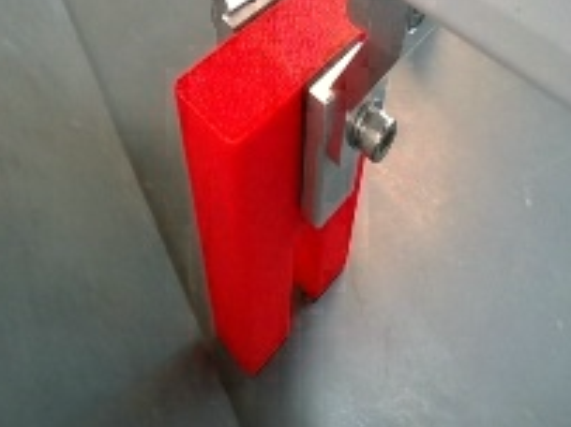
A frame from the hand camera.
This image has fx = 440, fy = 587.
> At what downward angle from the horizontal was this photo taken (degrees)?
52
